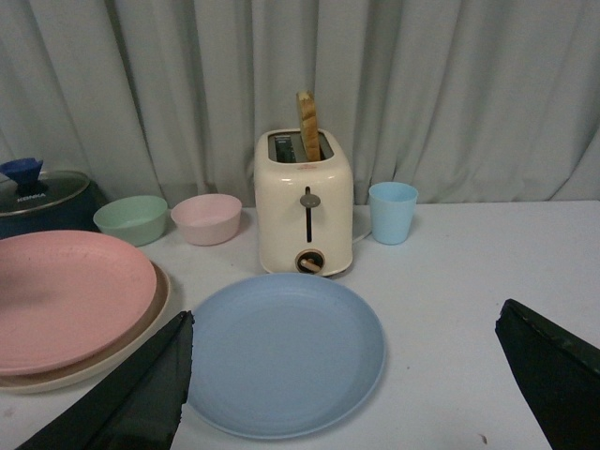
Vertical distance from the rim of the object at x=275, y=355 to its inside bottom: 2 centimetres
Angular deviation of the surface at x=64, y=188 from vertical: 82°
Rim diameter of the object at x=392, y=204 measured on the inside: 7 centimetres
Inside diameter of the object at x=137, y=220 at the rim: 11 centimetres
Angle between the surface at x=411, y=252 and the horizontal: 0°
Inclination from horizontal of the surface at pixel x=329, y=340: 3°
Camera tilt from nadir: 60°
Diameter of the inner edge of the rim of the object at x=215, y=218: 11 centimetres
